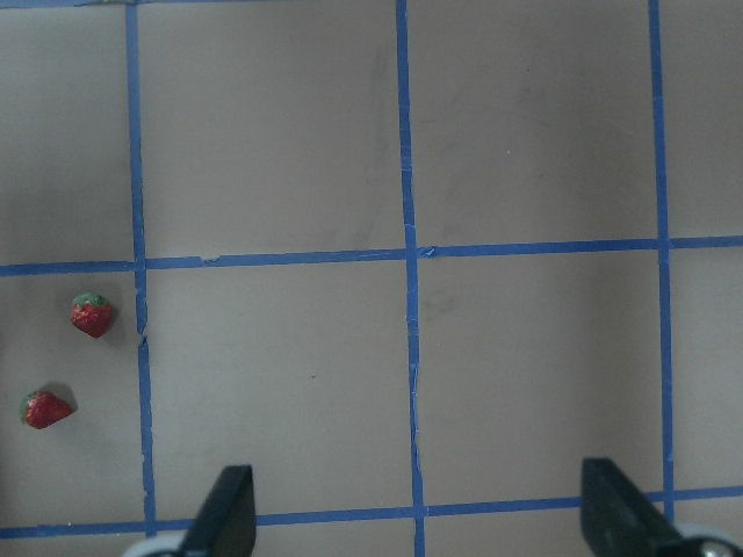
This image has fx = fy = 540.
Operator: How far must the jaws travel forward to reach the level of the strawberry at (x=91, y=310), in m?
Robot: 0.293 meters along the approach axis.
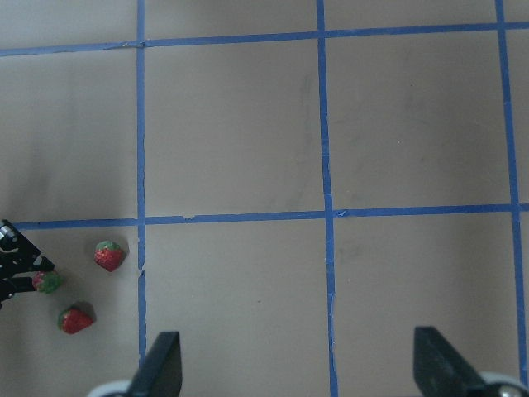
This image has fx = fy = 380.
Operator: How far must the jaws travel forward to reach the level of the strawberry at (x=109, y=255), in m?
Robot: 0.306 meters along the approach axis.
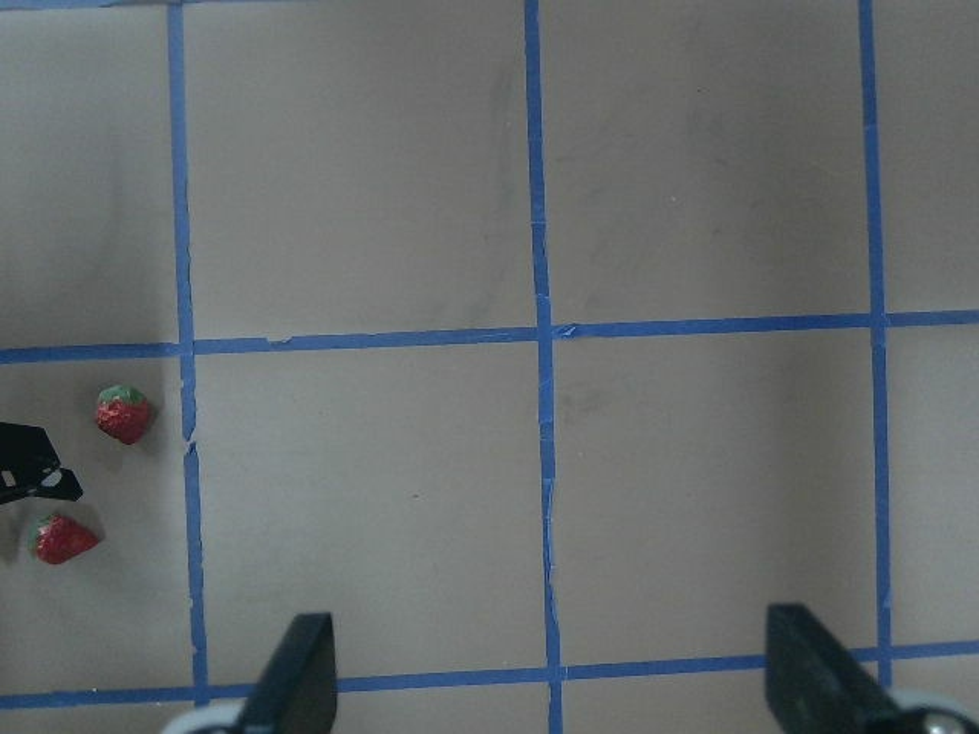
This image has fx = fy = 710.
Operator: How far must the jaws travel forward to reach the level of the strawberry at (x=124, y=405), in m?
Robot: 0.294 meters along the approach axis.
